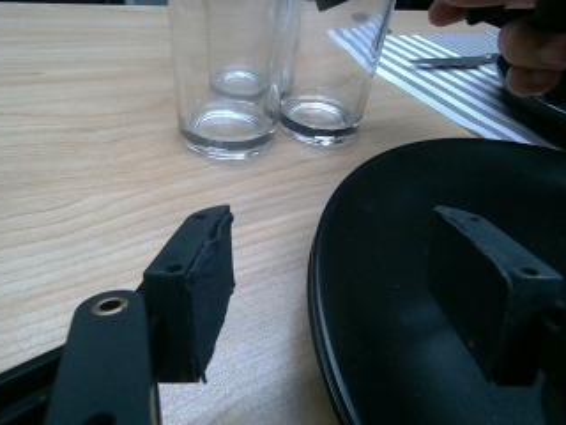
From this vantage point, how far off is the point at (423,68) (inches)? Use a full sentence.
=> The camera is separated from the point at (423,68) by 15.2in.
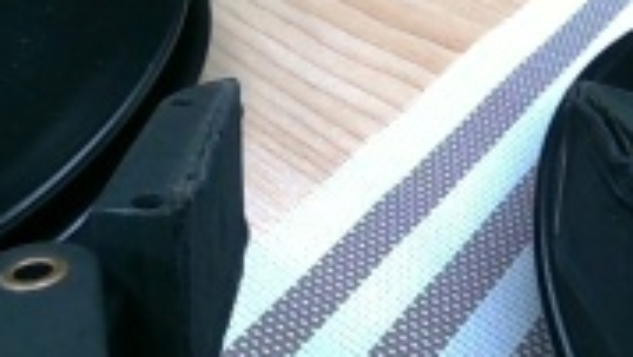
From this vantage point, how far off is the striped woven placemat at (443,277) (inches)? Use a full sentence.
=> The camera is separated from the striped woven placemat at (443,277) by 6.7in.
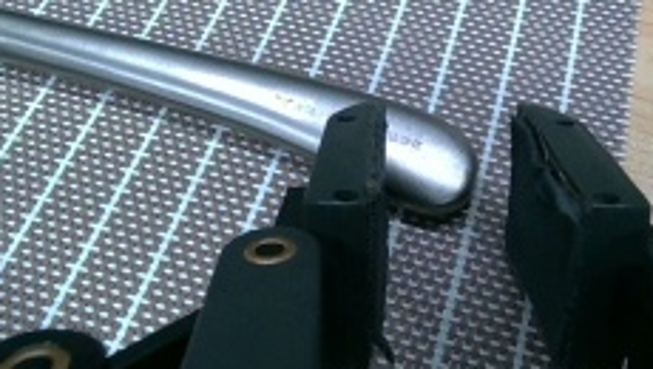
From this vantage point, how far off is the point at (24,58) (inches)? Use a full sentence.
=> The camera is separated from the point at (24,58) by 5.2in.
